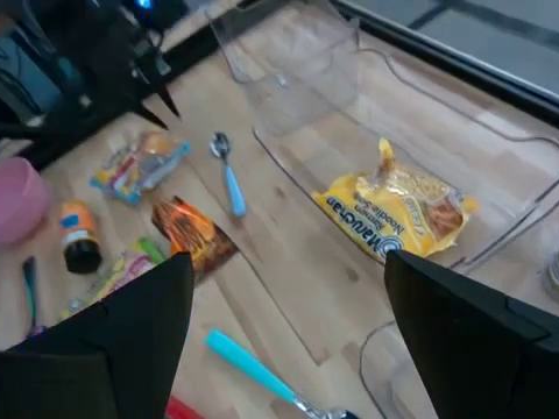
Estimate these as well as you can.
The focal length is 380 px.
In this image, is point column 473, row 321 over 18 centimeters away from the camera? No.
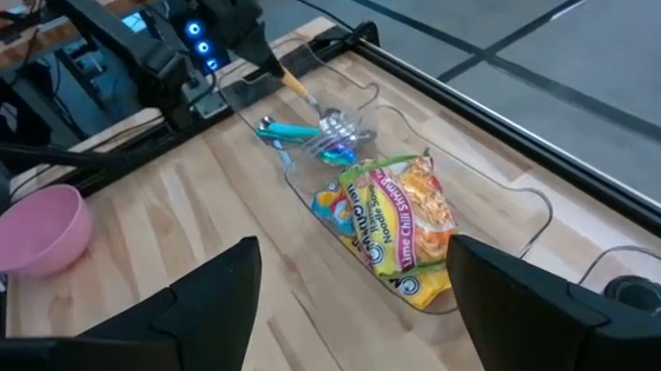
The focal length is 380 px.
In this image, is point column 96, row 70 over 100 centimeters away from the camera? Yes.
